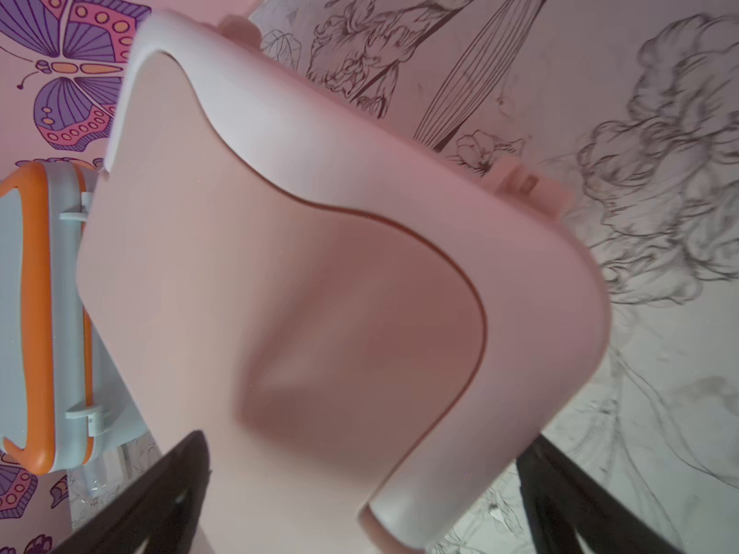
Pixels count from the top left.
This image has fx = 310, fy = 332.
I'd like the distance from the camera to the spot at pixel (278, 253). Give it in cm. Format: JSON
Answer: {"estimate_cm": 9.6}
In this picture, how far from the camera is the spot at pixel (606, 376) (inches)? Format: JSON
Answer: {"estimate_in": 7.3}
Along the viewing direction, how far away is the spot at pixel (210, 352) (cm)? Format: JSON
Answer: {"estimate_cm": 11.4}
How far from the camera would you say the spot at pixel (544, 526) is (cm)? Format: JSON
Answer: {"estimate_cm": 8.5}
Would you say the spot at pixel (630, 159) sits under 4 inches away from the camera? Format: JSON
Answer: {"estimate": false}
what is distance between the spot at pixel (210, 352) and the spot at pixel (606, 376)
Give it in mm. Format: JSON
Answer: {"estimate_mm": 209}
